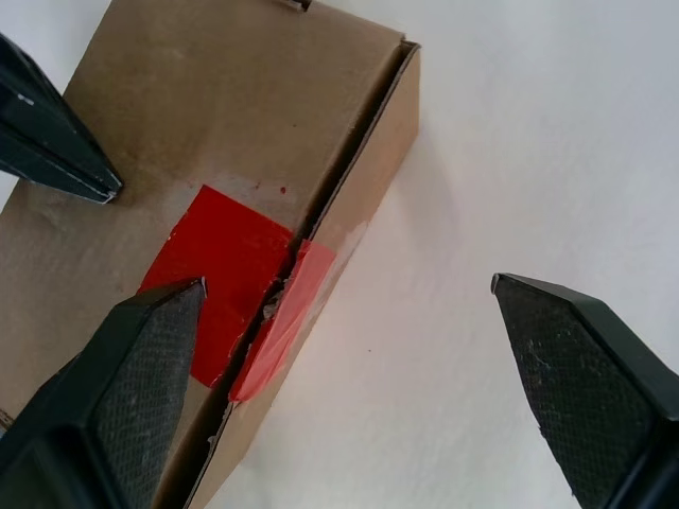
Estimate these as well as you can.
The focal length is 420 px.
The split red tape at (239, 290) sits 105 mm from the camera.
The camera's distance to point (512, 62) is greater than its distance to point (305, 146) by 48 mm.
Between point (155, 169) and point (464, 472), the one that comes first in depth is point (155, 169).
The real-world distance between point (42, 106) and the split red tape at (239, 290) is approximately 68 mm.
